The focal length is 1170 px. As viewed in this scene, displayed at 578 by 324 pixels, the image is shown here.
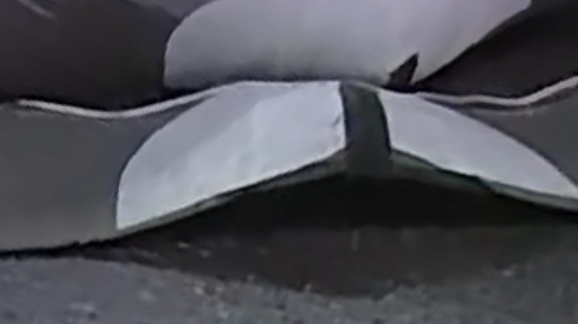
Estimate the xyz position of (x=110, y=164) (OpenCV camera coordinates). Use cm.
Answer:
(-6.0, 0.1, 39.0)

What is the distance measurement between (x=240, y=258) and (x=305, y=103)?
0.052 m

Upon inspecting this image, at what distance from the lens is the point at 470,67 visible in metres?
0.438

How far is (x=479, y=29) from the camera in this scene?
0.443 meters

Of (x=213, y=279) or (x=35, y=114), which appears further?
(x=35, y=114)

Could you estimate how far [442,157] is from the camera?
371 millimetres

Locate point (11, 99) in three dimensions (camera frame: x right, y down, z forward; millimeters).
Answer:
(-100, -22, 419)

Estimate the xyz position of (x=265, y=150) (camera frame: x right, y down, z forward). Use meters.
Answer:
(-0.007, -0.004, 0.354)

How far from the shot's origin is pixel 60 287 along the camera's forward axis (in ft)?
1.149

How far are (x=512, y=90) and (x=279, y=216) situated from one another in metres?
0.112

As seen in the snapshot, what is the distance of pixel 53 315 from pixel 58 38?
11.1cm

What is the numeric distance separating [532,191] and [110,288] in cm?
13.8

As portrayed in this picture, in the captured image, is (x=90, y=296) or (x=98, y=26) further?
(x=98, y=26)

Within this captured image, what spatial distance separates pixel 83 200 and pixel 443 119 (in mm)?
126

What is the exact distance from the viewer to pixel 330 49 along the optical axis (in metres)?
0.406

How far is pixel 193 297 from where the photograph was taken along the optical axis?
0.349 metres

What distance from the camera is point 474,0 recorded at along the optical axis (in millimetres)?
432

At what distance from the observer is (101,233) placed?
366mm

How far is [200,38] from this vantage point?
0.407 m

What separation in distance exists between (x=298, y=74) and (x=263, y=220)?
6.0 centimetres

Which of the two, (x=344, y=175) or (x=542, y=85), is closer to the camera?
(x=344, y=175)
